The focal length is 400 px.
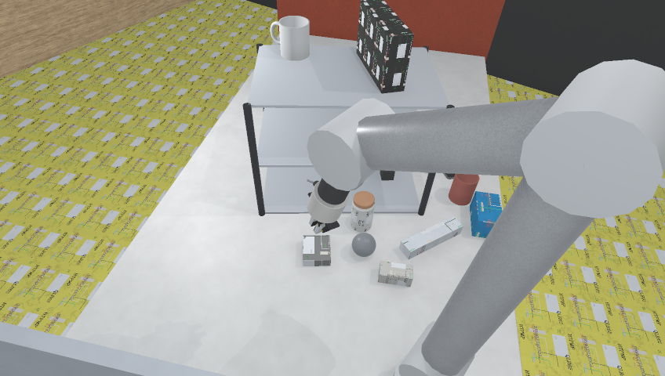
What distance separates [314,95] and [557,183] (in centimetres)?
70.9

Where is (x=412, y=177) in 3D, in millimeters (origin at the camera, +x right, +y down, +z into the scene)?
(265, -35, 1350)

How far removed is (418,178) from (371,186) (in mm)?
168

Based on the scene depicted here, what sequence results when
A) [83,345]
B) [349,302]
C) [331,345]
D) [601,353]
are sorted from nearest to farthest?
1. [83,345]
2. [331,345]
3. [349,302]
4. [601,353]

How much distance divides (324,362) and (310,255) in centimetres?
27.7

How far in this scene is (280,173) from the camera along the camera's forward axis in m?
1.343

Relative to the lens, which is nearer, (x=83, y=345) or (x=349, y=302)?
(x=83, y=345)

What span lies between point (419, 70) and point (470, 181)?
0.402 meters

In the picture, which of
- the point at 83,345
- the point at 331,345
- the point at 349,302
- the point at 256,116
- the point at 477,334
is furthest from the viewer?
the point at 256,116

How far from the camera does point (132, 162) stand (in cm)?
260.8

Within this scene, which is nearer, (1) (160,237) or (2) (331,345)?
(2) (331,345)

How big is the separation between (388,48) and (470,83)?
1021 millimetres

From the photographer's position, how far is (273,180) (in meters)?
1.319

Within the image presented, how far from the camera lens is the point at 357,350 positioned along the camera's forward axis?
36.93 inches

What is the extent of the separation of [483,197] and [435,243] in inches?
8.38

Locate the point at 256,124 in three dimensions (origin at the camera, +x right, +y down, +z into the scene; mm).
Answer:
(-291, -240, 1540)

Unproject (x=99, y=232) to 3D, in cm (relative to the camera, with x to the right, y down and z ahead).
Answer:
(-126.6, 24.1, 220.4)

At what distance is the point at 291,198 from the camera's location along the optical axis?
4.147 ft

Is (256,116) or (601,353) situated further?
(601,353)

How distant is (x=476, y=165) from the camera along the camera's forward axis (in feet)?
1.449

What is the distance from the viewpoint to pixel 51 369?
20.18 inches

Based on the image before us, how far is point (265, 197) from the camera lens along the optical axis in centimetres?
126.5

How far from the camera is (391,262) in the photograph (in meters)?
1.070
